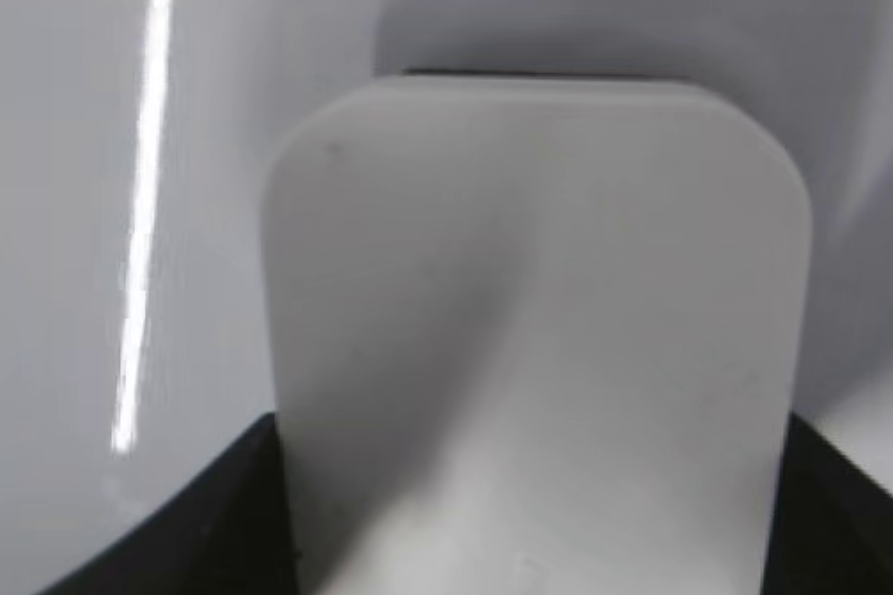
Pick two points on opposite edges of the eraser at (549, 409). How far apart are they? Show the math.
True size ≈ 6.1 cm
Opposite edges: (277, 409), (787, 409)
Size in the image = 787 - 277 = 510 px
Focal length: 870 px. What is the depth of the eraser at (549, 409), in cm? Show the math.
Depth = focal length × true size / size in the image = 870 × 6.1 / 510 = 10.4 cm
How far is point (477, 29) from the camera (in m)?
0.135
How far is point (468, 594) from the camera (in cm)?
11.3
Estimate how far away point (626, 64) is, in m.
0.134
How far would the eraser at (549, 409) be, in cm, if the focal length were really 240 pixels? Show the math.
Depth = focal length × true size / size in the image = 240 × 6.1 / 510 = 2.9 cm
